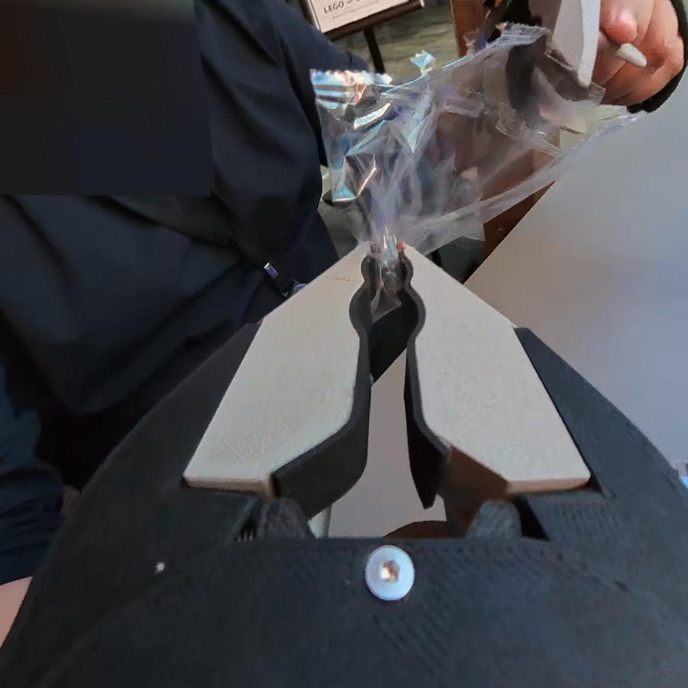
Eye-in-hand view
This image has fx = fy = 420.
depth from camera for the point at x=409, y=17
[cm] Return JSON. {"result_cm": 367.7}
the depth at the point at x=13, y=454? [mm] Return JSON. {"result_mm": 285}
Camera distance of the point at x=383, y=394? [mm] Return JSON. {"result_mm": 277}
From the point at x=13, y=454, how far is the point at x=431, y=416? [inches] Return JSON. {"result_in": 11.8}
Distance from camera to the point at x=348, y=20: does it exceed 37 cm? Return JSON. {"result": true}
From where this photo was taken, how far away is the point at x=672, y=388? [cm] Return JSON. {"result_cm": 20.9}
